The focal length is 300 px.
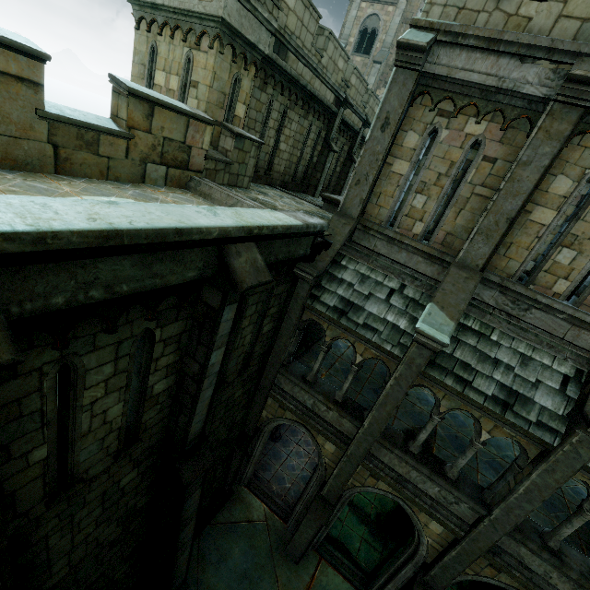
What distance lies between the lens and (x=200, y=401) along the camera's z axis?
18.2ft

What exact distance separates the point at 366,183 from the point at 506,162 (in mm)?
2970

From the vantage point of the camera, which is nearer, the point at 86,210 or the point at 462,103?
the point at 86,210

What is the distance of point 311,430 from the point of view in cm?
894

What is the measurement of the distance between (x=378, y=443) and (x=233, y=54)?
11513 millimetres

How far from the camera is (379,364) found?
12.7 meters

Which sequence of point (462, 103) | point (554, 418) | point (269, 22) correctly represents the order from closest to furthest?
point (554, 418)
point (462, 103)
point (269, 22)

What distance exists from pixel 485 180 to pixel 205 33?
323 inches

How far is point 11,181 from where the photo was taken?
4.41 meters

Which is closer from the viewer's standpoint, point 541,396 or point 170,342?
point 170,342

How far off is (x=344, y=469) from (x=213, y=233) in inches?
302

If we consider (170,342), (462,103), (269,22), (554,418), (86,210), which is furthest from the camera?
(269,22)

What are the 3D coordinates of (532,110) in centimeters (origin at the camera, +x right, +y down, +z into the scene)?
(475, -370, 591)

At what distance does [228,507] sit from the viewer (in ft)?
34.6

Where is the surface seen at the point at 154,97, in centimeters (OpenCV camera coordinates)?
(-288, -405, 605)

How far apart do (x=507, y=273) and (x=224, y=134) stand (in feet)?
27.1

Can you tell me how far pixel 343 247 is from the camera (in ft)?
27.0

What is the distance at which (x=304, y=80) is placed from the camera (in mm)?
11141

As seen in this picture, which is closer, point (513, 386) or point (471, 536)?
point (513, 386)

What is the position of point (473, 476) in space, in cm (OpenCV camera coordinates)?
(534, 543, 884)

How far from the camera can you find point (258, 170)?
11.6m

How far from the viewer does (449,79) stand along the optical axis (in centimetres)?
635

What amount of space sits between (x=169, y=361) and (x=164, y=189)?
4.29 m
